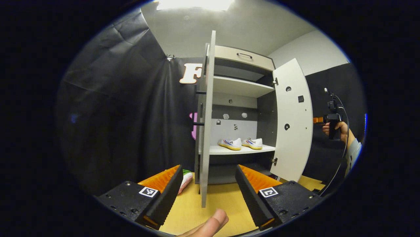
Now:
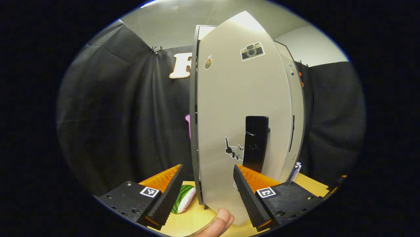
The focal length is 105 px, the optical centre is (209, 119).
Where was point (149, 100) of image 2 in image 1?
[161, 99]
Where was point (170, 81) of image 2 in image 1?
[180, 85]
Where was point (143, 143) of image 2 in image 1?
[152, 132]
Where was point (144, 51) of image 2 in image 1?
[161, 57]
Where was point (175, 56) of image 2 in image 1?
[185, 65]
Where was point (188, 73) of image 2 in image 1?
[195, 80]
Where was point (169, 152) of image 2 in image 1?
[172, 145]
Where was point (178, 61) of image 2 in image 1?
[188, 69]
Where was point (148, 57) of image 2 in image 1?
[163, 63]
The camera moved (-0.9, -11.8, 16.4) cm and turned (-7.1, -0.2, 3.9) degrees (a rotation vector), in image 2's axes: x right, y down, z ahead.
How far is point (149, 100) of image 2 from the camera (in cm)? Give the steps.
Same point in image 1: (161, 99)
Lens distortion: too large to triangulate
Depth by eye ≈ 65.0 cm
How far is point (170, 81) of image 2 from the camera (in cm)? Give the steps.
Same point in image 1: (180, 85)
Lens distortion: too large to triangulate
Depth by eye ≈ 68.7 cm
